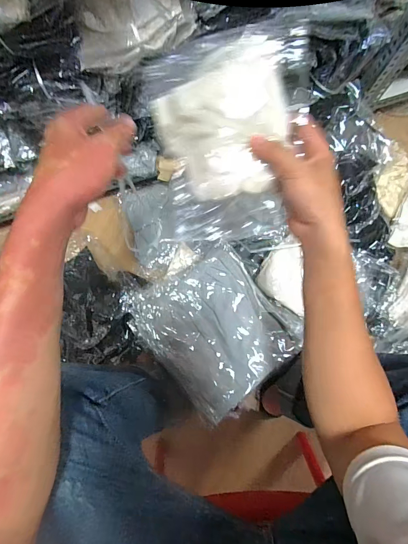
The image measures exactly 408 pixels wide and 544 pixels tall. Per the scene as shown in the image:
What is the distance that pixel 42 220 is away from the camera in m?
0.250

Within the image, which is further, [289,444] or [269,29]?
[289,444]

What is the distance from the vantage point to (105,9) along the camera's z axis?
50.4cm

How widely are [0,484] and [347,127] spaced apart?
0.776m

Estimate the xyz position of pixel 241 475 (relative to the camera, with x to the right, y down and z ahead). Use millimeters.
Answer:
(92, 497, 746)

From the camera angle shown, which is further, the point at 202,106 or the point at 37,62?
the point at 37,62

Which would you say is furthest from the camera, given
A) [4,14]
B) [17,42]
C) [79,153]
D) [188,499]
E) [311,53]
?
[311,53]

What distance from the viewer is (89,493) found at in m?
0.293

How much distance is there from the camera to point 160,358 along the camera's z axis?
1.922 ft

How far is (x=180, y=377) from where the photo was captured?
0.574m

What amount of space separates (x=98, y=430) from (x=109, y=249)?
1.842ft

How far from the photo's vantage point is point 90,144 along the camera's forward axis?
27.0cm

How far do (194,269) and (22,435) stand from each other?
418 millimetres

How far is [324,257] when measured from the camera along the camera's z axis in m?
0.341

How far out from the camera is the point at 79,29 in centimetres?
49.9

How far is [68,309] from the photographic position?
690 mm

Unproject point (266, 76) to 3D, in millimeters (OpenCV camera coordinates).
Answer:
(64, -198, 327)

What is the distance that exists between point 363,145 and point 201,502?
2.283 ft

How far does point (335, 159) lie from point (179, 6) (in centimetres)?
40.0

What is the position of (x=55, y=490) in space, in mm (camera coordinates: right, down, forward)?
(-137, 203, 283)

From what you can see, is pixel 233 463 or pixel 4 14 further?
pixel 233 463

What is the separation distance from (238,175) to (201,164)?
46mm

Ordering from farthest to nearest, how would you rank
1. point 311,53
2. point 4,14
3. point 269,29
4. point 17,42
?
point 311,53 → point 269,29 → point 17,42 → point 4,14
